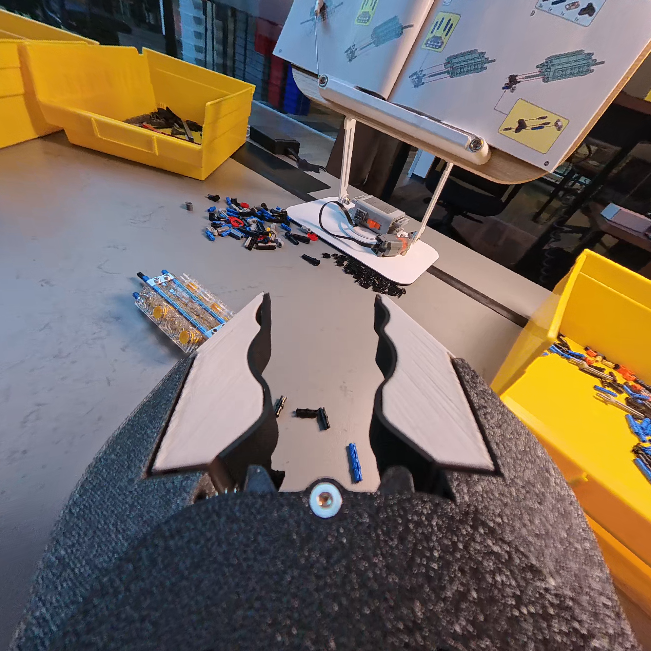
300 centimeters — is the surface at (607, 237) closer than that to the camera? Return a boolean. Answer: true
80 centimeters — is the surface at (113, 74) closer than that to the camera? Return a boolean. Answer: true
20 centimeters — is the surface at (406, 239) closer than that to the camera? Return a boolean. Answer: false
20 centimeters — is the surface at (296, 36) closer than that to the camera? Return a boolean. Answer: false
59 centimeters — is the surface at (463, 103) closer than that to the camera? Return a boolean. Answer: true
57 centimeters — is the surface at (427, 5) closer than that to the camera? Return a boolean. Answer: true
